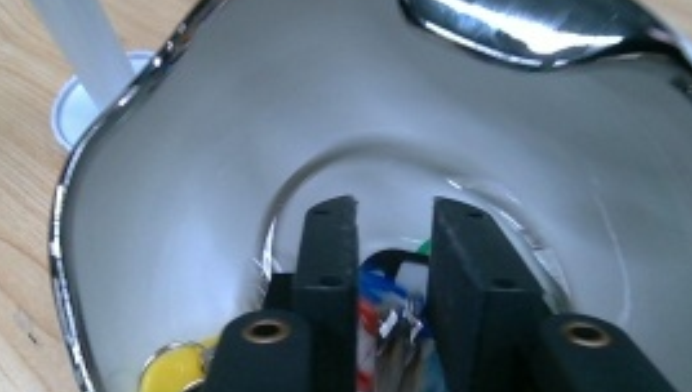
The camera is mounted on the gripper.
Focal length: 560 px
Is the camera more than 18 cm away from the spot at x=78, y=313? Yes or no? no
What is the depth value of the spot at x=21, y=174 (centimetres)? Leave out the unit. 22.9
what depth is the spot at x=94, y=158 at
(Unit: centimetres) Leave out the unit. 11.7
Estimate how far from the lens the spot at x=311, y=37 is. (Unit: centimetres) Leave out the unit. 13.1
